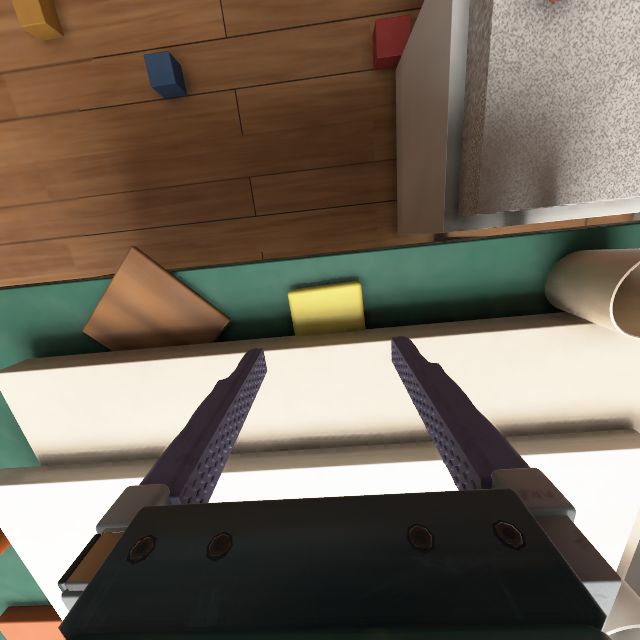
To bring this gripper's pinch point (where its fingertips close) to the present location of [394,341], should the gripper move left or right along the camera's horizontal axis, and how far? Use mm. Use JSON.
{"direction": "right", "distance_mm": 40}

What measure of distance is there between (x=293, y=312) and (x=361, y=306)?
7.0cm

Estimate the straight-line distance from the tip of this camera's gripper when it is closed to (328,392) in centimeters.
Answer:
10.7

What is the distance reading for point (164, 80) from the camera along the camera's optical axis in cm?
78.4

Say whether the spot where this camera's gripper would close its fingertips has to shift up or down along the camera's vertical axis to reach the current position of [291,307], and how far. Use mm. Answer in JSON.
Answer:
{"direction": "up", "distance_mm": 35}

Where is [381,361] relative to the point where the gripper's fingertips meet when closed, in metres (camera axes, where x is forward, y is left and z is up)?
(0.082, -0.054, -0.018)

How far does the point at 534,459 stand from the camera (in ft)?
0.815

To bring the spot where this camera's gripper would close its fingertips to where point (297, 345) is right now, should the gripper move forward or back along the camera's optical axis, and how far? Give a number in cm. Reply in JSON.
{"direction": "forward", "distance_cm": 8.5}

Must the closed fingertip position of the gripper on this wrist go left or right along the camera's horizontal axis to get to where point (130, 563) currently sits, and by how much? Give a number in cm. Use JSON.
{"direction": "left", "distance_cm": 3.9}

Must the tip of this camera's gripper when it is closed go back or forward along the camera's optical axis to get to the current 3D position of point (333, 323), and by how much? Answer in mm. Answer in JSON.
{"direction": "forward", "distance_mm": 103}

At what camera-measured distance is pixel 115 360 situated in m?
0.263

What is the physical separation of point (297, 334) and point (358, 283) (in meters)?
0.083

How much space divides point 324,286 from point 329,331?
1.88 inches

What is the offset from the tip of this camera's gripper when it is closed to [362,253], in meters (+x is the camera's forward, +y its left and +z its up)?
(0.091, -0.038, 0.089)

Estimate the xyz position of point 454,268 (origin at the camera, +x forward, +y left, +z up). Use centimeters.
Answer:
(25.9, -13.5, 5.2)

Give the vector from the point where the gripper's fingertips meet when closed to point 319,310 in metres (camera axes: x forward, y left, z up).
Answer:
(0.099, 0.005, 0.032)

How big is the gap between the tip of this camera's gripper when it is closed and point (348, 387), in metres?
0.105

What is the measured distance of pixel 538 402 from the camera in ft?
0.846

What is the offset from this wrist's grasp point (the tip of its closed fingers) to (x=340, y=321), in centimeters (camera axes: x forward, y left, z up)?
(10.2, -1.7, 2.1)

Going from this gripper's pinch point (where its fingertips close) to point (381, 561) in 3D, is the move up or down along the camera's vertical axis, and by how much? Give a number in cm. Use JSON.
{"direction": "down", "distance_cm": 1.8}
